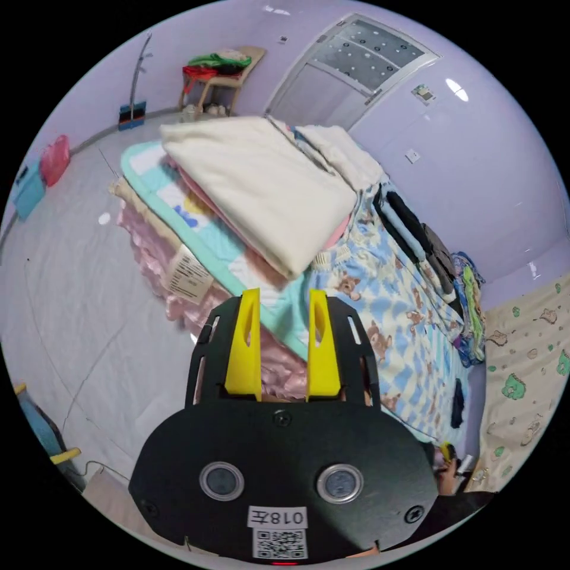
> depth of pixel (383, 376)
Answer in a sentence.
In this image, the depth of pixel (383, 376) is roughly 14.2 in.
> How far is pixel (332, 259) from where the picture was taken? Answer in a sentence.
Pixel (332, 259) appears at a camera distance of 13.6 in.
> How far apart are pixel (332, 259) and pixel (434, 316) in real space, point to point? Answer in a sentence.
Pixel (434, 316) lies at a distance from pixel (332, 259) of about 37.0 in.
> What's the z-distance of pixel (423, 192) from the camera? Answer in a sentence.
Pixel (423, 192) lies at roughly 53.3 in from the camera.
> Measure the straight-line distance from pixel (242, 216) to pixel (423, 192). Tell me briefly.
Straight-line distance, pixel (242, 216) to pixel (423, 192): 89.2 in.
> Which is further into the scene, pixel (395, 272) or pixel (434, 316)? Answer in a sentence.
Between pixel (434, 316) and pixel (395, 272), the one that lies farther from the camera is pixel (434, 316).
